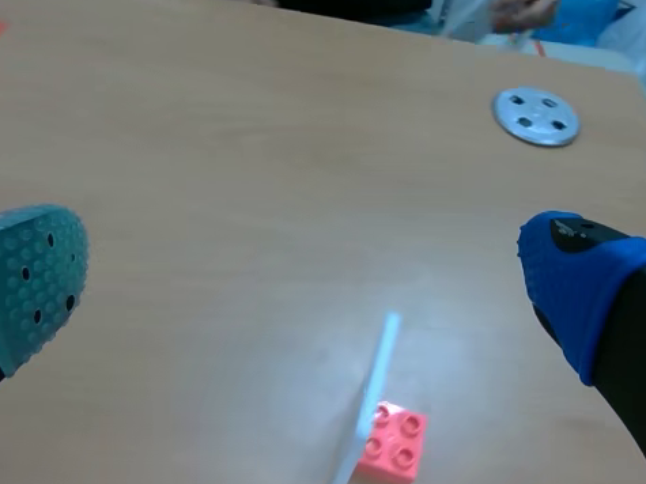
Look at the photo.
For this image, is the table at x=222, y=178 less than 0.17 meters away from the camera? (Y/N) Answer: N
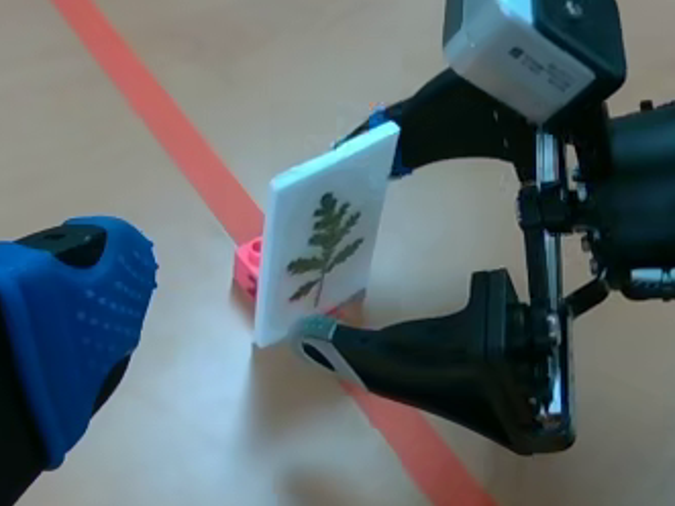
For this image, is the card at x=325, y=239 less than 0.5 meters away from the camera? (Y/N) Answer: Y
